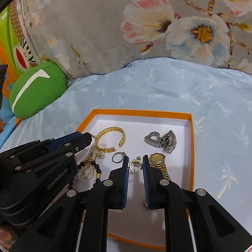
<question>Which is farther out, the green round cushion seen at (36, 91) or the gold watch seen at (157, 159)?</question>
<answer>green round cushion</answer>
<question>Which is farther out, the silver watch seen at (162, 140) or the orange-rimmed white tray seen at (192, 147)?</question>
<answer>silver watch</answer>
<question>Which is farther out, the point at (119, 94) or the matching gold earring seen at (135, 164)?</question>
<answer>point at (119, 94)</answer>
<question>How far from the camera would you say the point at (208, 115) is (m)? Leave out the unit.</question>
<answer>0.206</answer>
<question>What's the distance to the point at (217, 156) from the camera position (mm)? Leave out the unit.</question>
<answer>146</answer>
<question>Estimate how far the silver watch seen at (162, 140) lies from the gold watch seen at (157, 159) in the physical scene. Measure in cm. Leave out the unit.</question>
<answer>4.2</answer>
